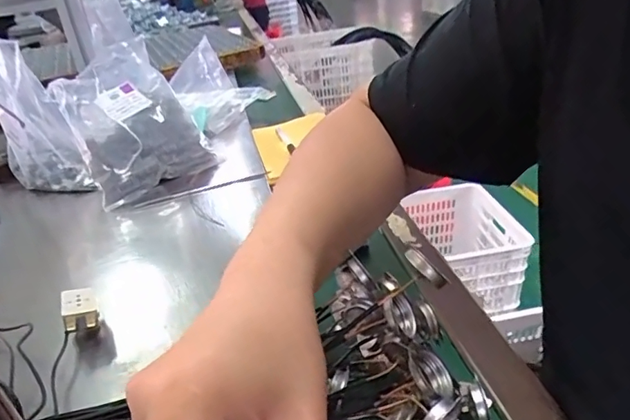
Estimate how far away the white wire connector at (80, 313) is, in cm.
40.1
